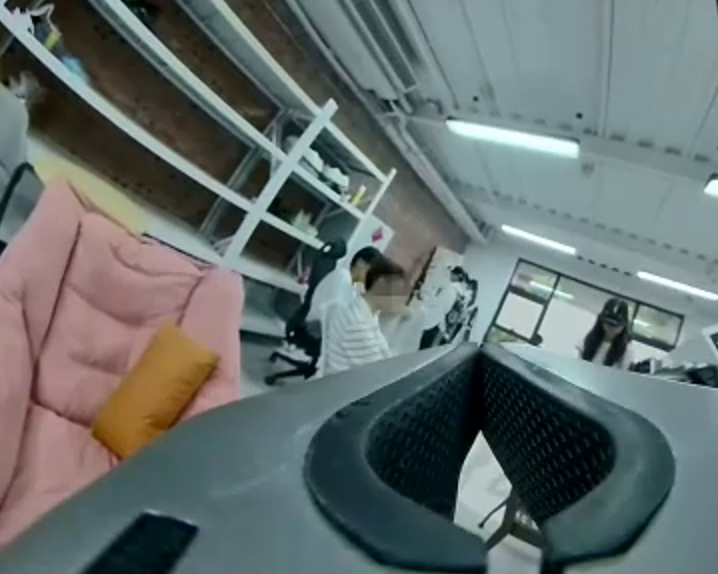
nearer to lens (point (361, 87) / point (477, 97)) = Point (477, 97).
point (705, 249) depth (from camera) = 2.10 m.
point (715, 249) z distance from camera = 1.97 m.
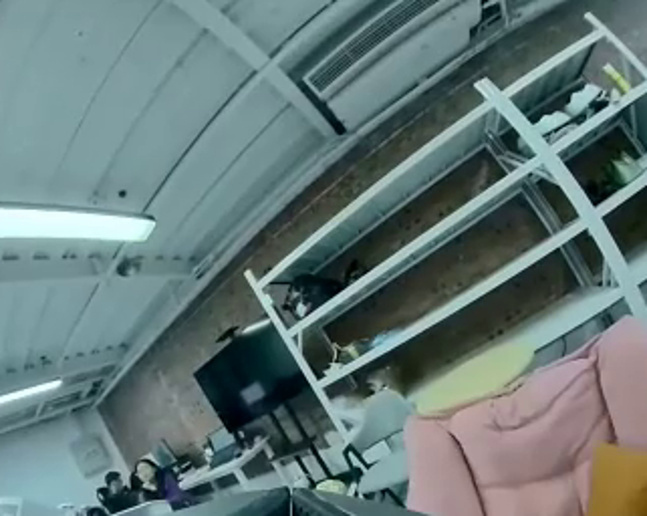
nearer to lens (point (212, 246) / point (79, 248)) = Point (79, 248).
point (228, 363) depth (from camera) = 2.54 m.
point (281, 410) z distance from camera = 2.62 m.
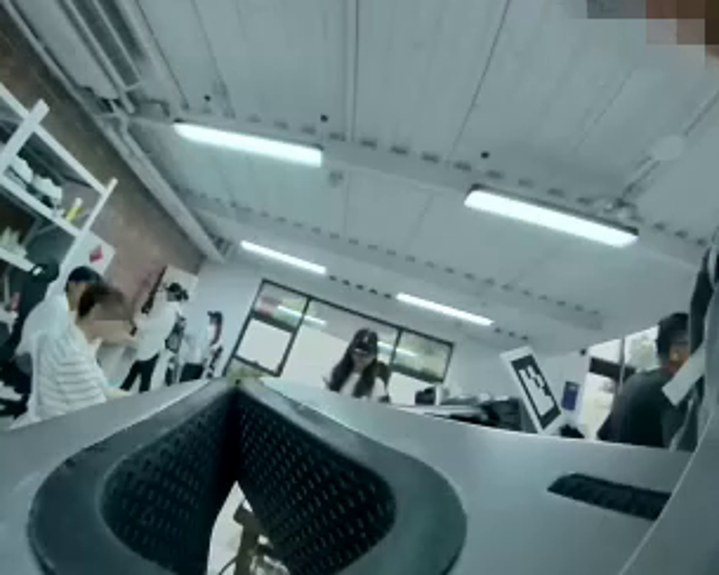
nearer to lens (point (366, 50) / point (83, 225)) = Point (366, 50).
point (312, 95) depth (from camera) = 2.28 m.
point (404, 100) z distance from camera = 2.16 m.
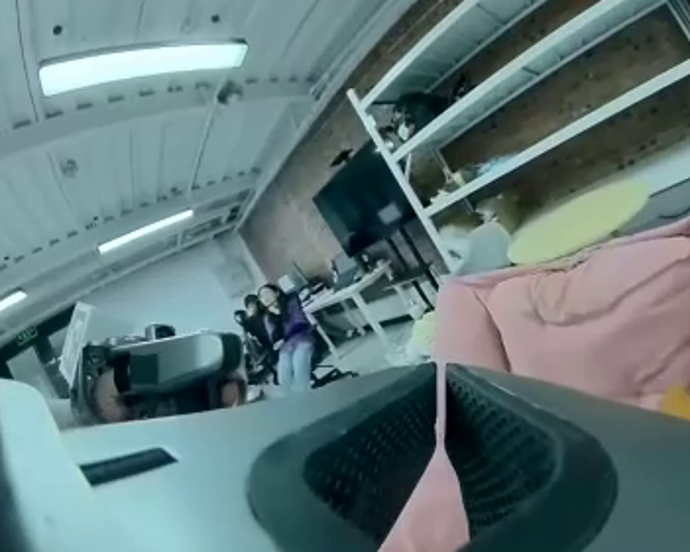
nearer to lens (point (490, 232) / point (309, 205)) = Point (490, 232).
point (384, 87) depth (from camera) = 1.64 m.
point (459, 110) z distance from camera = 1.37 m.
